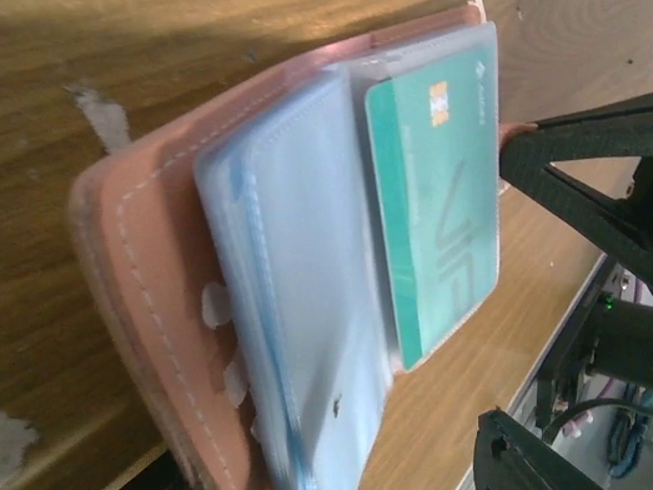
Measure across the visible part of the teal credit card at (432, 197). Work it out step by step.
Real span ≈ 8.6 cm
Endpoints: (430, 63), (436, 346)
Span in pixels = sqrt((436 - 430)^2 + (346 - 63)^2) = 283 px
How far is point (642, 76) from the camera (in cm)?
39.9
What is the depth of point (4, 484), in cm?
7.8
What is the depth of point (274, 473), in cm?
8.5
